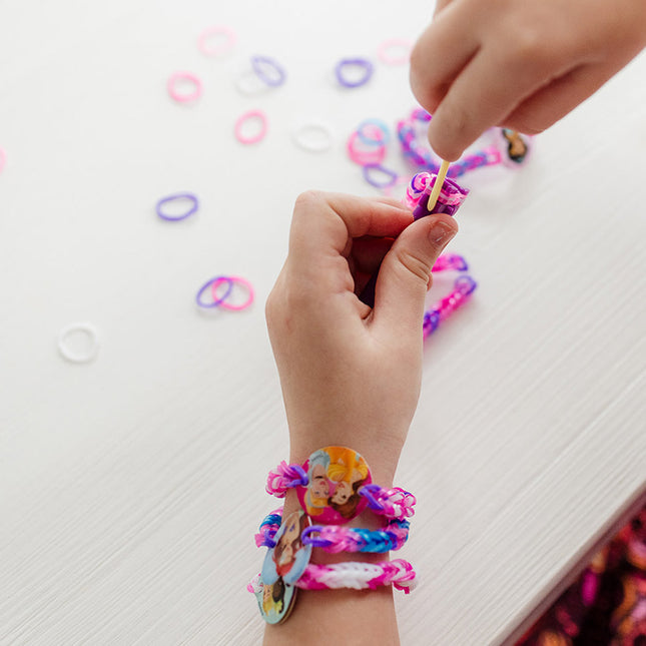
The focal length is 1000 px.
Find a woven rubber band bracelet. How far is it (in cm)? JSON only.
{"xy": [353, 577], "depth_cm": 32.4}
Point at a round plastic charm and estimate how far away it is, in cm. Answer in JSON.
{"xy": [287, 551], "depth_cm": 33.3}
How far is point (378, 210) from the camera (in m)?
0.360
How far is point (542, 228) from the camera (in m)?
0.443
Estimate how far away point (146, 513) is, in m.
0.387
